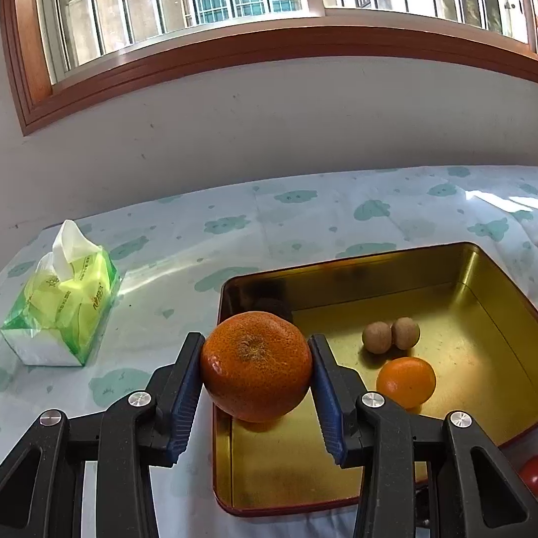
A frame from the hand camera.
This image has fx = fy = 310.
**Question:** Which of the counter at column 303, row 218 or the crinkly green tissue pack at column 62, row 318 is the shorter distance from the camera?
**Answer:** The crinkly green tissue pack

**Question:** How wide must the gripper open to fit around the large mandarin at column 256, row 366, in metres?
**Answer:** 0.038 metres

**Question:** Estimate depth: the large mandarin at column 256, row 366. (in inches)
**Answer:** 3.7 inches

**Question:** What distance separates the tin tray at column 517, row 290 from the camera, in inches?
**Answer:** 6.8 inches

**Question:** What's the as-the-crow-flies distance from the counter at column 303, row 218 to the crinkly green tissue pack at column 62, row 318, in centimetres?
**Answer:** 31.6 centimetres

